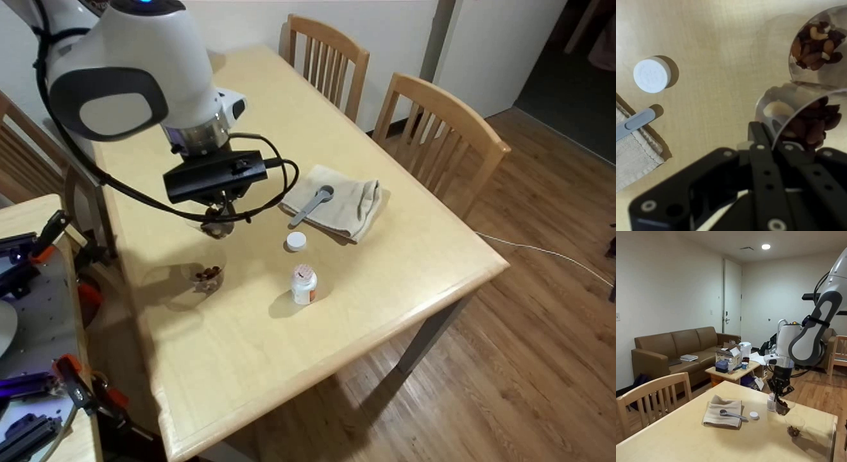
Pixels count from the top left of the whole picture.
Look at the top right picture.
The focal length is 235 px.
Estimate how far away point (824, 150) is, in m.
0.125
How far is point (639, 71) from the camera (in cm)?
29.1
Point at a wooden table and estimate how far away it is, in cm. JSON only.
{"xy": [706, 80], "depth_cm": 31.0}
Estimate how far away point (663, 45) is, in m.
0.295
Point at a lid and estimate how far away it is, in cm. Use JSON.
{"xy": [650, 76], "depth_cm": 29.3}
